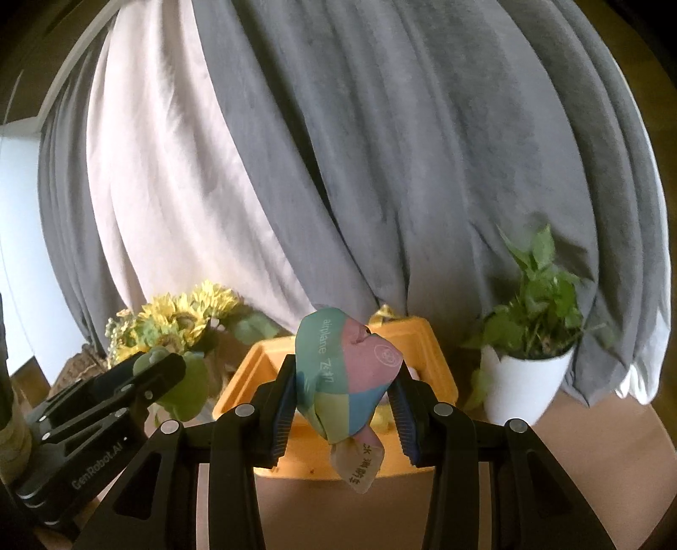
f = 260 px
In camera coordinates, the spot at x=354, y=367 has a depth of nine centimetres.
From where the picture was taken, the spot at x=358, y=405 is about nine centimetres away.
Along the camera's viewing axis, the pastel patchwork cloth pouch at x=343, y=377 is nine centimetres out.
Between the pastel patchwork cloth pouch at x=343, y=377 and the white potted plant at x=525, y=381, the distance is twenty-seven centimetres.
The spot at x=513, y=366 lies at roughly twenty-four centimetres from the camera.
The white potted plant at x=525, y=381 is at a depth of twenty-four centimetres.
